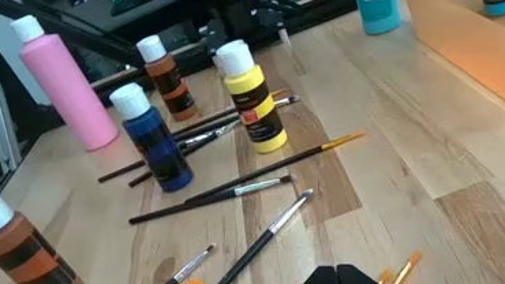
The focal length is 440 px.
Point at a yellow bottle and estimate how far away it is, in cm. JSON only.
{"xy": [246, 82], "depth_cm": 36.9}
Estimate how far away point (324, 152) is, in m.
0.390
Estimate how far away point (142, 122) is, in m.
0.377
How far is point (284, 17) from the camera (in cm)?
69.7
